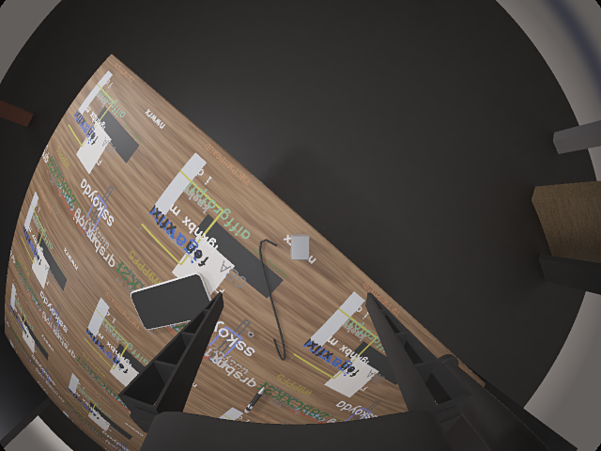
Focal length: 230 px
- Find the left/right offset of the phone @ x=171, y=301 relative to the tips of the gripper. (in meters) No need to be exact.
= 0.21 left
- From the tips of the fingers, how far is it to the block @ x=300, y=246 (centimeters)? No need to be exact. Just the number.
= 17
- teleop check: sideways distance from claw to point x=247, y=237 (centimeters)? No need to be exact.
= 7 left
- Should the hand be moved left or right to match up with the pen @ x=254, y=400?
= left
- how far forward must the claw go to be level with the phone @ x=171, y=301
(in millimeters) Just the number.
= 157
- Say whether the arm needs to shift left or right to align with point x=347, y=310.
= right
